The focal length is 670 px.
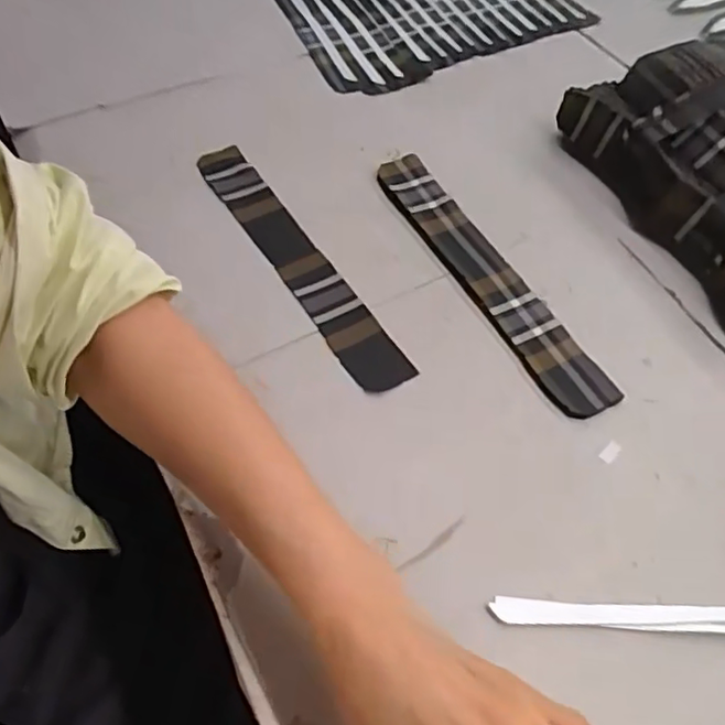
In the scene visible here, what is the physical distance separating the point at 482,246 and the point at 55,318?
0.319m

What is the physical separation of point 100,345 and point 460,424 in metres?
0.223

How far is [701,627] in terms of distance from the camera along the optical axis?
1.227 ft

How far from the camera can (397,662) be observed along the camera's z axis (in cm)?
29.0

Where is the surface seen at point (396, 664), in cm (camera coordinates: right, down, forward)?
(1.4, 12.9, 28.9)

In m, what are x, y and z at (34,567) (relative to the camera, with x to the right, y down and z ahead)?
(-0.202, 0.126, 0.409)

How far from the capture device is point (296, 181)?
1.770 feet

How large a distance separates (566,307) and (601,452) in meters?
0.117

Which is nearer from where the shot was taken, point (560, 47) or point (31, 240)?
point (31, 240)

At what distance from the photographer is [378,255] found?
20.29 inches

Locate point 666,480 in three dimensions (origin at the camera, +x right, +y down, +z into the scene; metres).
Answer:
(0.188, 0.073, 0.424)

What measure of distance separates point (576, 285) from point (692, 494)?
0.545ft

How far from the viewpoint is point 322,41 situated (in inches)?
25.93

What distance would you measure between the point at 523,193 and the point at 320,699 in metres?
0.424

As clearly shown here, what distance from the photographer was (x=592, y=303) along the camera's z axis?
19.53 inches

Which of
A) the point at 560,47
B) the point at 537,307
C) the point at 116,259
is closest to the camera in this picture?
the point at 116,259

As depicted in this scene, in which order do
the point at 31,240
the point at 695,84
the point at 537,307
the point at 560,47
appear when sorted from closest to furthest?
1. the point at 31,240
2. the point at 537,307
3. the point at 695,84
4. the point at 560,47

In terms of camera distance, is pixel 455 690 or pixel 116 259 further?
pixel 116 259

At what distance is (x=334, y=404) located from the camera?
0.437 meters

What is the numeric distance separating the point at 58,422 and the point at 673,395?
0.439m

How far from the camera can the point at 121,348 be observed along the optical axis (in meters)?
0.324

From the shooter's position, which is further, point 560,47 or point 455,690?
point 560,47

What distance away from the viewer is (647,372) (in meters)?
0.473
